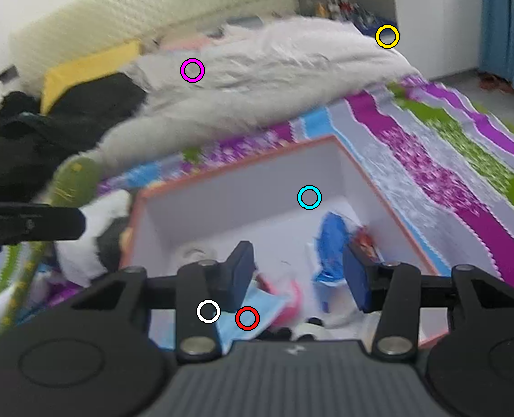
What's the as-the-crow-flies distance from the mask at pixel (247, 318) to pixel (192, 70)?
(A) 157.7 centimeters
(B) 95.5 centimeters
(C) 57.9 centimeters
(B)
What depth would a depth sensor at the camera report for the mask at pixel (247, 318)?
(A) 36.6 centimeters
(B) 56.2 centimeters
(A)
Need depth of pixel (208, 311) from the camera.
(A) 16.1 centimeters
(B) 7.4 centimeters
(B)
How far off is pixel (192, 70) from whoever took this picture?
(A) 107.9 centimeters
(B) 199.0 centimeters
(A)
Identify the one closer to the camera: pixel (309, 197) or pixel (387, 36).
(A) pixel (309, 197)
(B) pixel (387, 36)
(A)
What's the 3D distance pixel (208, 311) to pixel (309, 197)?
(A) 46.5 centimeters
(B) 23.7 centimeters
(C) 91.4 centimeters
(A)
